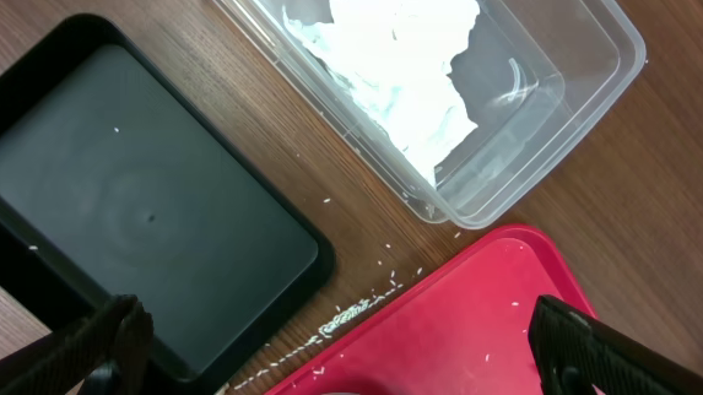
- the black tray at pixel (133, 200) left-right relation to gripper: Left.
- remaining stroke from fingertips to the black tray at pixel (133, 200): 21 centimetres.
